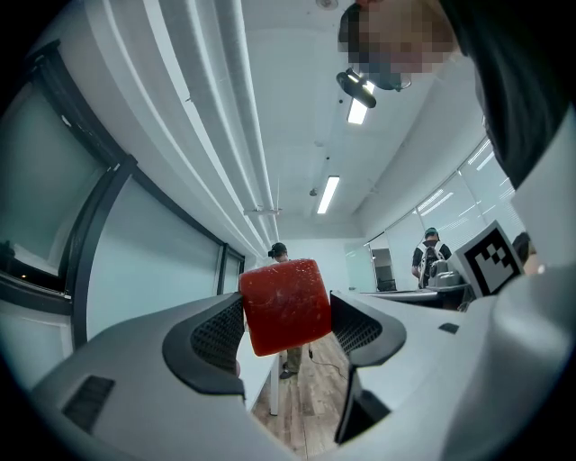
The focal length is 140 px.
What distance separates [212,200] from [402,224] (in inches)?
139.13

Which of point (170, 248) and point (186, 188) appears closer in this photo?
point (186, 188)

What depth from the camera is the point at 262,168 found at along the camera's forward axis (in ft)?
3.21

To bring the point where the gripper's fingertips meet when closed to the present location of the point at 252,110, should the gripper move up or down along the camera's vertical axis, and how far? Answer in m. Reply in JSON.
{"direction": "up", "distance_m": 0.711}

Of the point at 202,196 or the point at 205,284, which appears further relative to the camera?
the point at 205,284

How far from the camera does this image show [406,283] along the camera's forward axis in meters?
2.37

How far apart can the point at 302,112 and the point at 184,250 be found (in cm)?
233.9

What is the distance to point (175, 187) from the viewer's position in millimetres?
807

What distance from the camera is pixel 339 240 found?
4050mm

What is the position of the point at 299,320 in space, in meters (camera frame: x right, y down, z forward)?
(0.009, 0.076, 0.101)

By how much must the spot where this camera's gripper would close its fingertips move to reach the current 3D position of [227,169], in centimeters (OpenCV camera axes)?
(-48.1, -51.7, 84.4)

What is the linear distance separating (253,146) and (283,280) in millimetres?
930

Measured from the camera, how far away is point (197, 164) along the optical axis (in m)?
0.88

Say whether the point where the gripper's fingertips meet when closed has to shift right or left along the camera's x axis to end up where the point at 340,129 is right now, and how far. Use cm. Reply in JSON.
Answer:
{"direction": "right", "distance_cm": 85.1}

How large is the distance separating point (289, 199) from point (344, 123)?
219.8 centimetres

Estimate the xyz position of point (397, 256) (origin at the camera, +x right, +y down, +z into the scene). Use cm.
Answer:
(259.8, 64.0, 271.0)

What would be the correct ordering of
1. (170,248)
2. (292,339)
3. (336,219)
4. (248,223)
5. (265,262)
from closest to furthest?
(292,339) < (170,248) < (248,223) < (265,262) < (336,219)

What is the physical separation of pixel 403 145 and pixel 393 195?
1.15 metres

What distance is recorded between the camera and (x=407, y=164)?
6.899 ft

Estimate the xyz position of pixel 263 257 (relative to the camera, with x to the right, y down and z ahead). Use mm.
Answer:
(-706, 805, 3744)

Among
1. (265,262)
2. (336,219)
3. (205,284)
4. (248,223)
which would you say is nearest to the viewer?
(205,284)

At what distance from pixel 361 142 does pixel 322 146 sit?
0.74 metres

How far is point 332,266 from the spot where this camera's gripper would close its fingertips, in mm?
3938

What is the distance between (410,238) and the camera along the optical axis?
7.548ft

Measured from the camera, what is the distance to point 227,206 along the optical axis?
4.726 ft

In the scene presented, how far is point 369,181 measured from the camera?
119.23 inches

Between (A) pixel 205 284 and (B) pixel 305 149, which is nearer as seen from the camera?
(A) pixel 205 284
